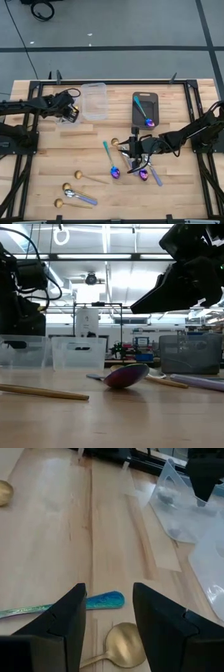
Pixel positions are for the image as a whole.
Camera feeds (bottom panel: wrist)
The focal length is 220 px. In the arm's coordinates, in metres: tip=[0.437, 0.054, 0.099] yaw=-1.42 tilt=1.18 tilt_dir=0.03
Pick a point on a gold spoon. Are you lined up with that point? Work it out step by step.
Gold spoon: at (123, 645)
Spot straight below the gripper: (66, 665)
Error right in the picture: about 0.048 m
Error up in the picture: about 0.018 m
Picture right, in the arm's axes = (cos(yaw), sin(yaw)) = (cos(-1.42), sin(-1.42)) = (0.150, -0.989)
Picture up, in the arm's axes = (-sin(yaw), cos(yaw)) = (0.989, 0.150)
Move = error right * picture right + error up * picture up = 0.048 * (0.150, -0.989) + 0.018 * (0.989, 0.150) = (0.025, -0.045) m
Target = tip + move = (0.437, 0.054) + (0.025, -0.045) = (0.462, 0.009) m
Distance to move = sqrt(0.025^2 + (-0.045)^2) = 0.051 m
Lined up (within 0.02 m)? 0.051 >= 0.02, so no
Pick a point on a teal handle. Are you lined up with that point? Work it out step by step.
Teal handle: at (107, 600)
Spot straight below the gripper: (66, 665)
Error right in the picture: about 0.038 m
Error up in the picture: about 0.069 m
Picture right, in the arm's axes = (cos(yaw), sin(yaw)) = (cos(-1.42), sin(-1.42)) = (0.150, -0.989)
Picture up, in the arm's axes = (-sin(yaw), cos(yaw)) = (0.989, 0.150)
Move = error right * picture right + error up * picture up = 0.038 * (0.150, -0.989) + 0.069 * (0.989, 0.150) = (0.074, -0.027) m
Target = tip + move = (0.437, 0.054) + (0.074, -0.027) = (0.511, 0.027) m
Distance to move = sqrt(0.074^2 + (-0.027)^2) = 0.079 m
Lined up (within 0.02 m)? 0.079 >= 0.02, so no
